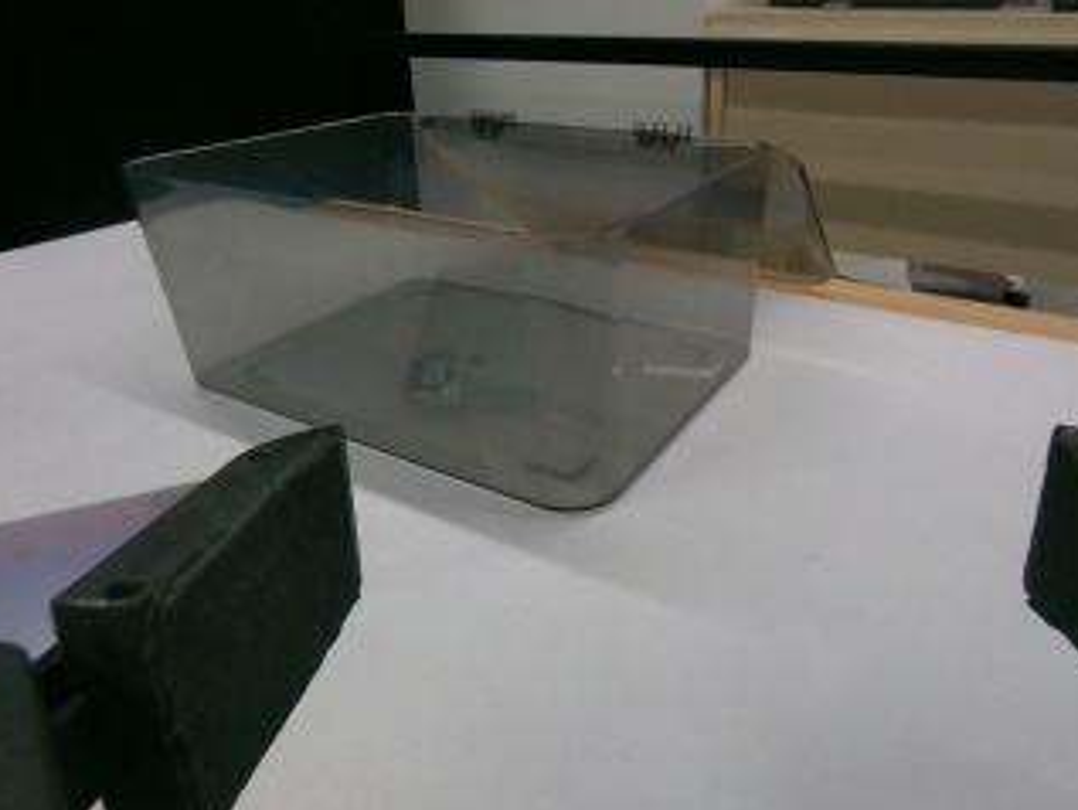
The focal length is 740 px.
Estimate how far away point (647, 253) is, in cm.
23.1
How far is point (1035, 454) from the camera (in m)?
0.28
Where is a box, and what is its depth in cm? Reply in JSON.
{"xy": [467, 321], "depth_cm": 23.3}
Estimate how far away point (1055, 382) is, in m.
0.33
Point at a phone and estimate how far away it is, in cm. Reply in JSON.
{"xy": [22, 570], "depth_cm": 23.1}
